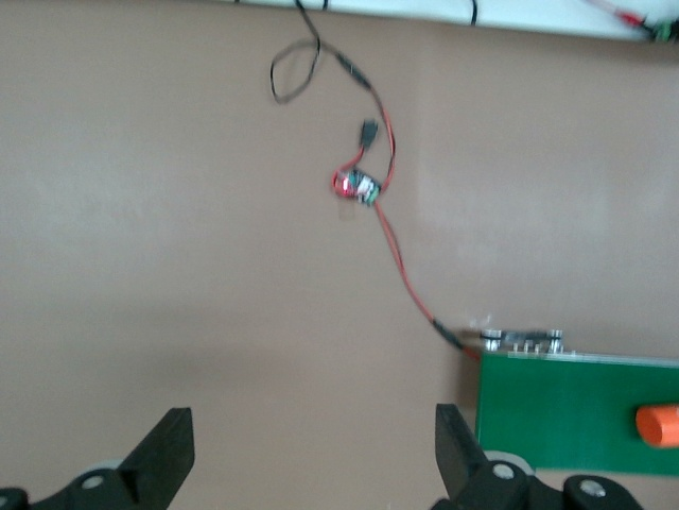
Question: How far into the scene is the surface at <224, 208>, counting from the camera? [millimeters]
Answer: 588

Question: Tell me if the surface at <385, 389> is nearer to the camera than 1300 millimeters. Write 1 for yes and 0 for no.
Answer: 1

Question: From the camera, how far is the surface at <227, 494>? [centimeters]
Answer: 59.4

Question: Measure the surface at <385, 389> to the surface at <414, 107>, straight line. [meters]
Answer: 0.409

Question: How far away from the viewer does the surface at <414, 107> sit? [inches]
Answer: 23.3

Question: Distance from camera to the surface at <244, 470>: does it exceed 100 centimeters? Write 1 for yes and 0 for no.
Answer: 0

